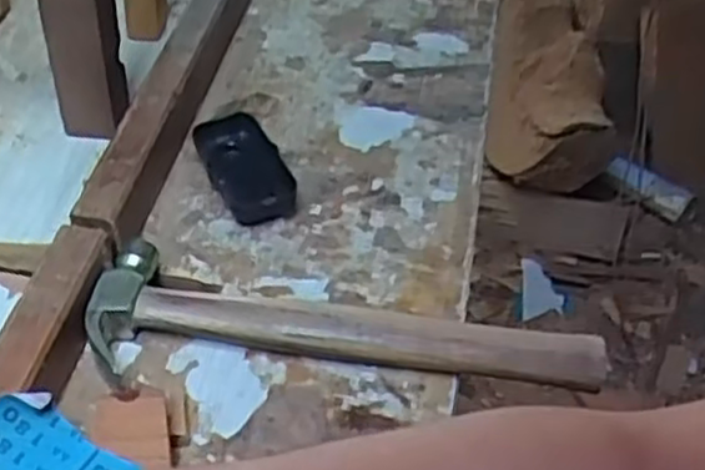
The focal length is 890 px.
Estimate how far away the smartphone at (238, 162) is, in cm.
67.8
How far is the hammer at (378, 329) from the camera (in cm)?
55.5
